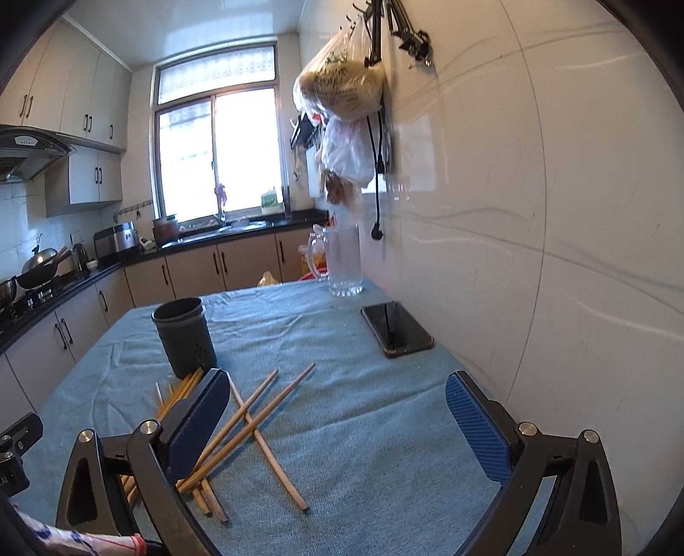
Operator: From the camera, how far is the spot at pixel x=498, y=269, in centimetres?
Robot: 36.5
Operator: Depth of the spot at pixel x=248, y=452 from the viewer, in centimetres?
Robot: 21.3
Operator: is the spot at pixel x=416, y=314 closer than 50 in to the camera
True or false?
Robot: True.
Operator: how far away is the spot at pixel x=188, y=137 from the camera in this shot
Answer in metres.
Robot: 1.649
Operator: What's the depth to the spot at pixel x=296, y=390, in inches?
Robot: 11.9
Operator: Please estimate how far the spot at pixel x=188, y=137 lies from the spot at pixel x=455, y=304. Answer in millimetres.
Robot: 2320
